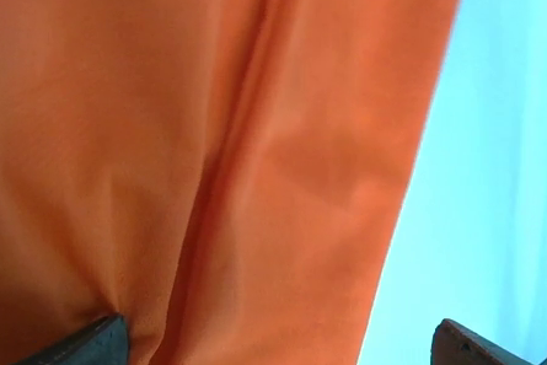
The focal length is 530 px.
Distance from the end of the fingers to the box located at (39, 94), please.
The camera can't see the box from here.
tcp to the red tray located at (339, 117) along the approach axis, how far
I don't see a red tray.
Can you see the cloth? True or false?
true
